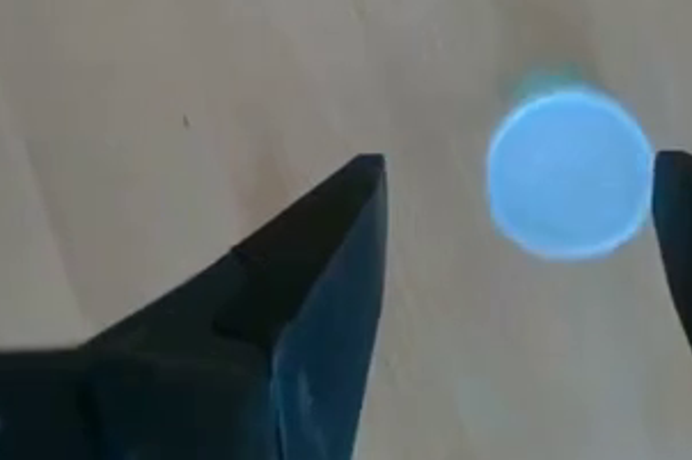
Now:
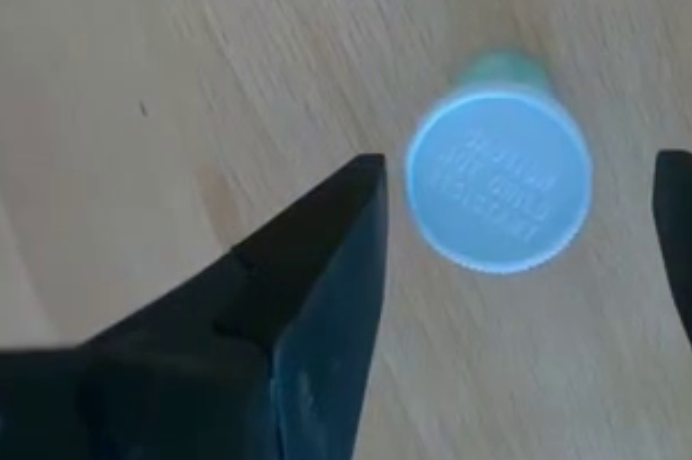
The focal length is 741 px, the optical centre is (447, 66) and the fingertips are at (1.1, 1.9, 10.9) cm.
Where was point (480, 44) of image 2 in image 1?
[534, 52]
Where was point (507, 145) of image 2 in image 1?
[576, 139]
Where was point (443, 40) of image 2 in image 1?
[500, 47]
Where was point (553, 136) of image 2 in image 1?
[623, 139]
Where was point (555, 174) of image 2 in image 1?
[617, 168]
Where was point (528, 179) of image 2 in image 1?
[594, 171]
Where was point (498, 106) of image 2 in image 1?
[569, 104]
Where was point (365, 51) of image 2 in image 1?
[427, 57]
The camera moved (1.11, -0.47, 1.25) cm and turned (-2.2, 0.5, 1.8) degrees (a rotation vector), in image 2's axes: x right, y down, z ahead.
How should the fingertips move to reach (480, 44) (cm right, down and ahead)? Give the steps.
Same point in image 1: (534, 52)
Lens distortion: small
Corrected for the turn = (534, 52) rotated by (2.2, -0.5, -1.8) degrees = (527, 21)
Disparity in x = 527 − 480 = 47 px
Pixels from centre = 527 − 447 = 80 px
Depth = (focal length × move right − pixels from centre × move ahead) / disparity = (741 × 1.11 − 80 × 1.25) / 47 = (822.51 − 100) / 47 = 722.51 / 47 = 15.4 cm
Right of the camera = (x − centre x) × depth / focal length = (480 − 447) × 15.4 / 741 = 0.7 cm
Down from the camera = (y − centre y) × depth / focal length = (44 − 66) × 15.4 / 741 = -0.5 cm
From the fingertips = (right, down, depth) − fingertips = (0.7, -0.5, 15.4) − (1.1, 1.9, 10.9) = (-0.4, -2.4, 4.5) cm
Between the fingers? no
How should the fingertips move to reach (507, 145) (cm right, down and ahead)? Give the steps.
Same point in image 1: (576, 139)
Lens distortion: small
Corrected for the turn = (576, 139) rotated by (2.2, -0.5, -1.8) degrees = (571, 106)
Disparity in x = 571 − 507 = 64 px
Pixels from centre = 571 − 447 = 124 px
Depth = (focal length × move right − pixels from centre × move ahead) / disparity = (741 × 1.11 − 124 × 1.25) / 64 = (822.51 − 155) / 64 = 667.51 / 64 = 10.4 cm
Right of the camera = (x − centre x) × depth / focal length = (507 − 447) × 10.4 / 741 = 0.8 cm
Down from the camera = (y − centre y) × depth / focal length = (145 − 66) × 10.4 / 741 = 1.1 cm
From the fingertips = (right, down, depth) − fingertips = (0.8, 1.1, 10.4) − (1.1, 1.9, 10.9) = (-0.3, -0.8, -0.5) cm
Between the fingers? yes
